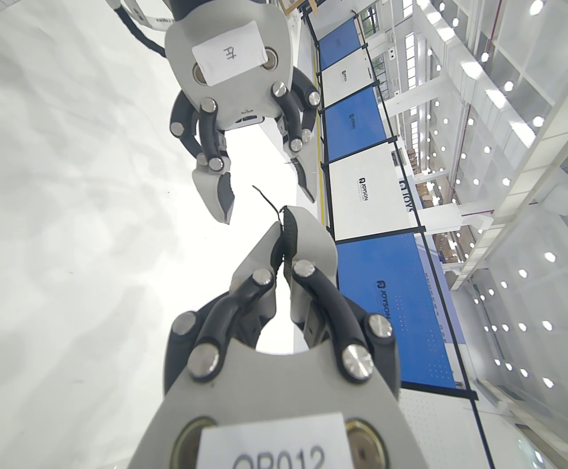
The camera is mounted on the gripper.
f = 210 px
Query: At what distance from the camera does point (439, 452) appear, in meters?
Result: Point (439, 452) sits about 1.431 m away.
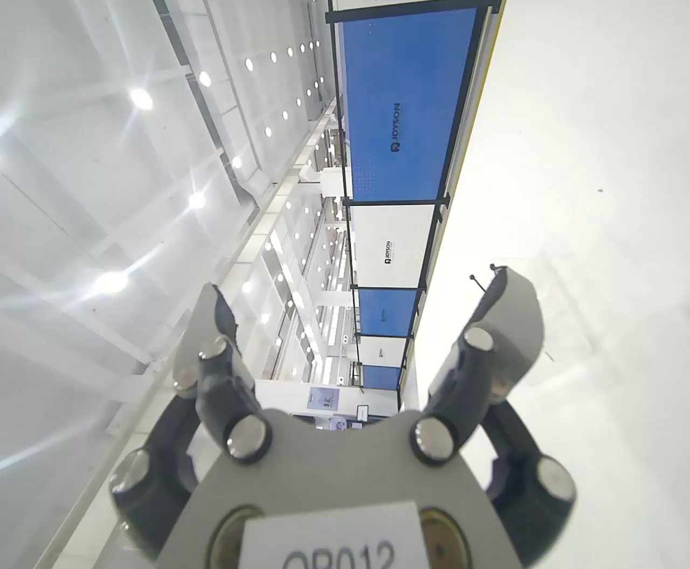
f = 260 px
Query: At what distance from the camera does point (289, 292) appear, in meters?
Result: Point (289, 292) sits about 6.821 m away.
